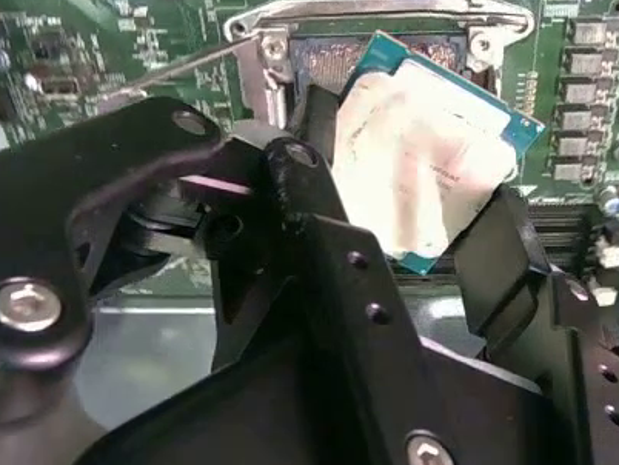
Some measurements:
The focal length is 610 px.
Query: the depth at the cpu at (430, 163)? (in mm)
Result: 146 mm.
Query: From where the camera stands, is the spot at (216, 401) or the open motherboard socket at (336, 59) closer?
Result: The spot at (216, 401).
Query: Camera distance of the spot at (319, 399)? (in mm)
Result: 76 mm.
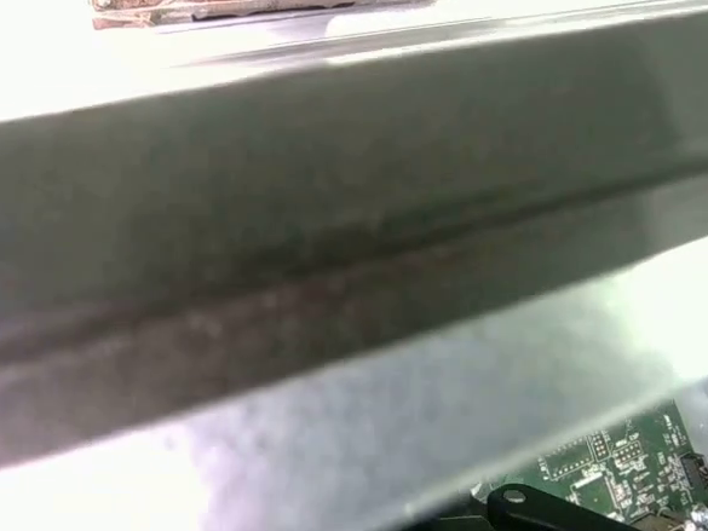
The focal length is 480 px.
Query: the depth at the spot at (190, 57)? (in mm)
Result: 206 mm.
Query: Camera distance of the spot at (527, 482)? (in mm)
Result: 175 mm.
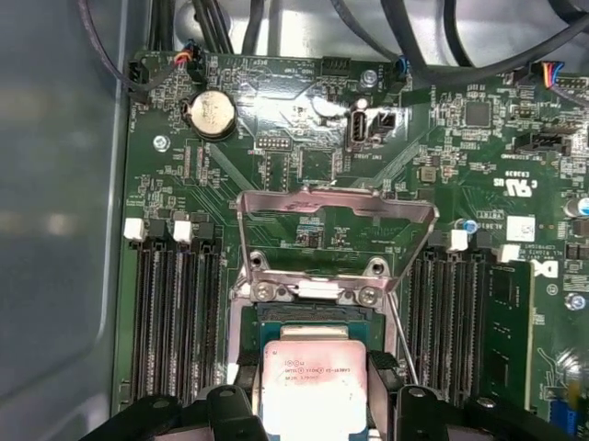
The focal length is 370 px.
Query: the depth at the cpu at (312, 396)? (in mm)
Result: 150 mm.
Query: Camera distance of the spot at (183, 338)? (in mm)
Result: 166 mm.
